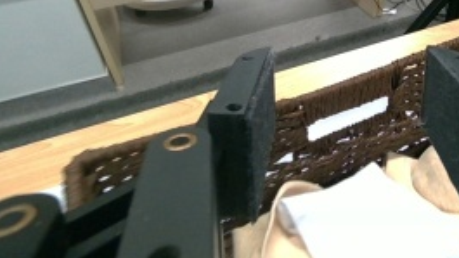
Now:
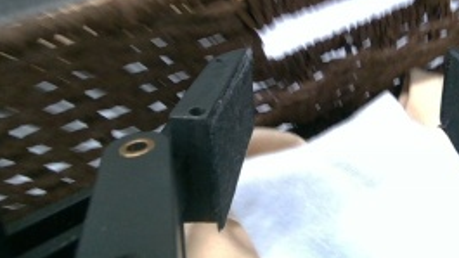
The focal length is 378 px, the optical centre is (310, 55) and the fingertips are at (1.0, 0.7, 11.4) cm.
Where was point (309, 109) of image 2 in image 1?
[328, 174]
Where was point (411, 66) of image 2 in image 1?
[387, 149]
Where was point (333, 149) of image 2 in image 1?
[341, 193]
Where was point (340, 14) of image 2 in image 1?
[346, 117]
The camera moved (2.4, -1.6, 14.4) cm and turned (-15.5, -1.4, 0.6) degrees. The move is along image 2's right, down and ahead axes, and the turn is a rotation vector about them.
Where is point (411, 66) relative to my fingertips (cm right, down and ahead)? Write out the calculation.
Same point in image 1: (387, 149)
Lens distortion: small
Without the rotation = (387, 149) rotated by (15.5, 1.4, -0.6) degrees = (395, 44)
Shift in y = 44 - 66 = -22 px
Pixels from centre = 44 - 55 = -11 px
Depth = (focal length × move down - pixels from centre × move ahead) / shift = (378 × (-1.6) - (-11) × 14.4) / (-22) = (-604.8 - (-158.4)) / (-22) = -446.4 / (-22) = 20.3 cm
Right of the camera = (x - centre x) × depth / focal length = (411 - 310) × 20.3 / 378 = 5.4 cm
Down from the camera = (y - centre y) × depth / focal length = (66 - 55) × 20.3 / 378 = 0.6 cm
From the fingertips = (right, down, depth) - fingertips = (5.4, 0.6, 20.3) - (1.0, 0.7, 11.4) = (4.4, -0.1, 8.9) cm
Would closing now pinch that exact spot? no
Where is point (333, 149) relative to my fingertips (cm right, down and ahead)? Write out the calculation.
Same point in image 1: (341, 193)
Lens distortion: small
Without the rotation = (341, 193) rotated by (15.5, 1.4, -0.6) degrees = (349, 85)
Shift in y = 85 - 149 = -64 px
Pixels from centre = 85 - 55 = 30 px
Depth = (focal length × move down - pixels from centre × move ahead) / shift = (378 × (-1.6) - 30 × 14.4) / (-64) = (-604.8 - 432) / (-64) = -1036.8 / (-64) = 16.2 cm
Right of the camera = (x - centre x) × depth / focal length = (333 - 310) × 16.2 / 378 = 1.0 cm
Down from the camera = (y - centre y) × depth / focal length = (149 - 55) × 16.2 / 378 = 4.0 cm
From the fingertips = (right, down, depth) - fingertips = (1.0, 4.0, 16.2) - (1.0, 0.7, 11.4) = (0.0, 3.3, 4.8) cm
Would closing now pinch that exact spot? no
